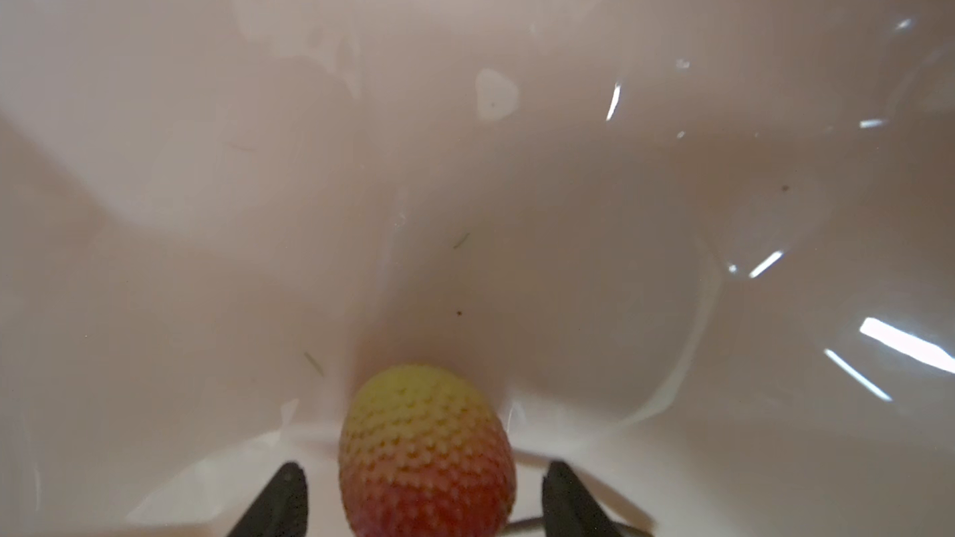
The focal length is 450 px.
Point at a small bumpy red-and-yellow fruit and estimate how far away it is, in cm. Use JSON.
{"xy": [424, 461], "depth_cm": 9.6}
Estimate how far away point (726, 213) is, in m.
0.086
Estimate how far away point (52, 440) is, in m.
0.083
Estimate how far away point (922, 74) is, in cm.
6.8
